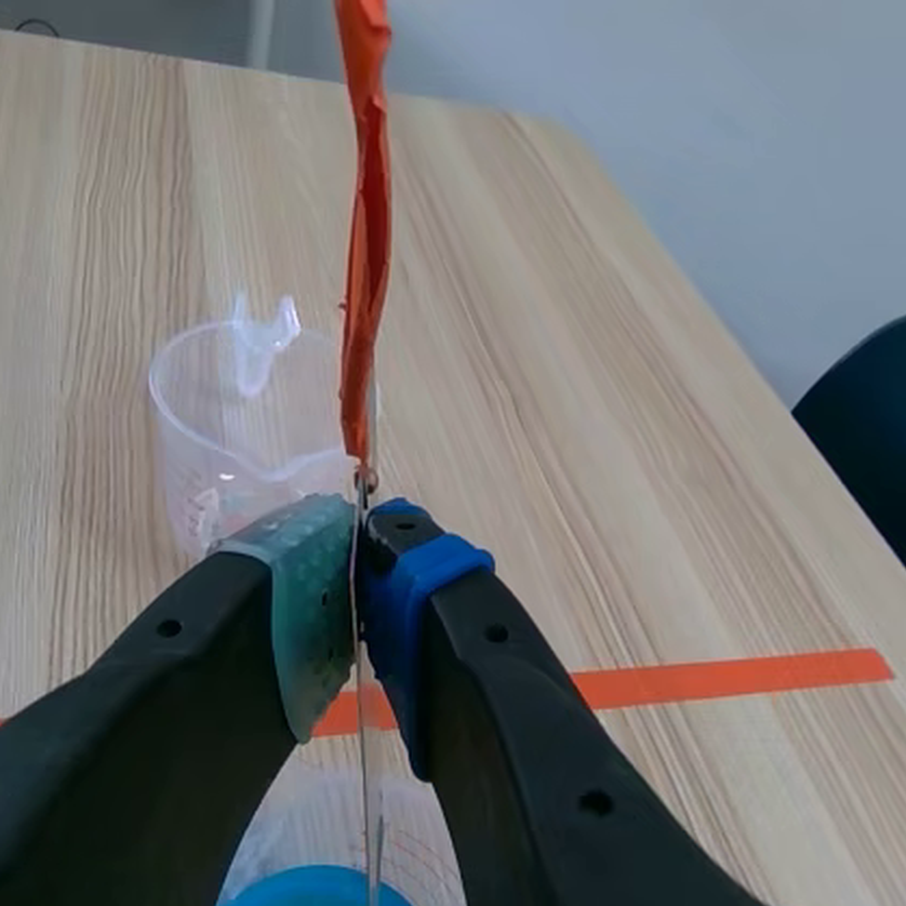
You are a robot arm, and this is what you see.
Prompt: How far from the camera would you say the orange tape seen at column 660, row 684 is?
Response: 40.3 cm

